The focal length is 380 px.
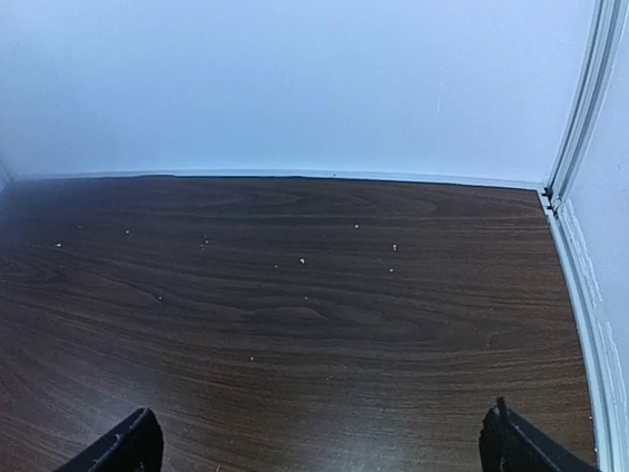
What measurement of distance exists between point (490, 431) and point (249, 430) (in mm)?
284

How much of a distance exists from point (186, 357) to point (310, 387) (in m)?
0.137

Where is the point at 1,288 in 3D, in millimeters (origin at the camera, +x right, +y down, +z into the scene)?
(-513, 87, 468)

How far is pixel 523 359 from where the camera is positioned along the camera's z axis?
0.333m

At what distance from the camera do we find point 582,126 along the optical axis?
1.368ft

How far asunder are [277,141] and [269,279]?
227 millimetres

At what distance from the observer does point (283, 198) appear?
21.15 inches

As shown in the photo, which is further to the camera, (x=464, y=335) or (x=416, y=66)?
(x=416, y=66)

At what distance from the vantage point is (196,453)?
0.302 metres

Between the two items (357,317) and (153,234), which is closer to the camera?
(357,317)

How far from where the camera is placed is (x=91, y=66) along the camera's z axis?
19.94 inches

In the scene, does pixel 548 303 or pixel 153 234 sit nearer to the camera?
pixel 548 303

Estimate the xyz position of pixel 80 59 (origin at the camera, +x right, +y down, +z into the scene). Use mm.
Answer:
(-390, -294, 500)

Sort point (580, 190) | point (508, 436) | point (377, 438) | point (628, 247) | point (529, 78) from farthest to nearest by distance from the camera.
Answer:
point (580, 190) → point (529, 78) → point (628, 247) → point (377, 438) → point (508, 436)

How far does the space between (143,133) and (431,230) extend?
1.608 feet

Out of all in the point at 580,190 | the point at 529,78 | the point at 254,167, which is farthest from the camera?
the point at 254,167

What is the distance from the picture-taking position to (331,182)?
0.554 metres

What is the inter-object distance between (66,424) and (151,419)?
362mm

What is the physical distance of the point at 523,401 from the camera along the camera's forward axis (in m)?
0.303

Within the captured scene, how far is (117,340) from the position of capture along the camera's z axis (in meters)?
0.395

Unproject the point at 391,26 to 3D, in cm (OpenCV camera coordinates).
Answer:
(9.4, -25.7, 40.9)

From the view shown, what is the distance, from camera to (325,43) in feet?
1.446

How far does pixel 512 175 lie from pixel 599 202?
0.151 metres
